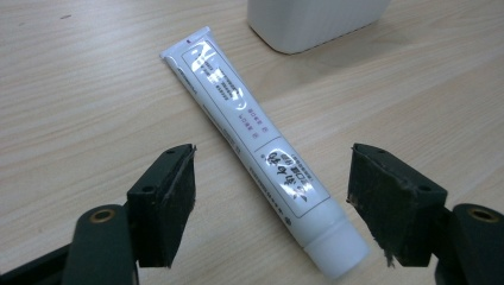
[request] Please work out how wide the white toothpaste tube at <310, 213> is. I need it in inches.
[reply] Just about 1.1 in.
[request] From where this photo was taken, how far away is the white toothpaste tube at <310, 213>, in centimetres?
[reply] About 13.2 cm.
